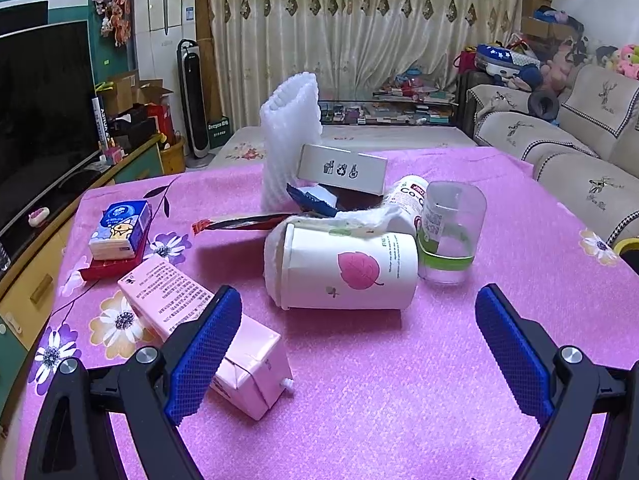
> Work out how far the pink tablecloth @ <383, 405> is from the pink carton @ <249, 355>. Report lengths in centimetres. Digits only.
8.2
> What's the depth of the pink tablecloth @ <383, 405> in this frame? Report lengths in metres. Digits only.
0.152
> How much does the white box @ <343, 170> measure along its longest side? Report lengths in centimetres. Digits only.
7.1
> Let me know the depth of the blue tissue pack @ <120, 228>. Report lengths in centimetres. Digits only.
23.8
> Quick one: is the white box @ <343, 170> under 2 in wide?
yes
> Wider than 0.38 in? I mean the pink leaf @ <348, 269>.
yes
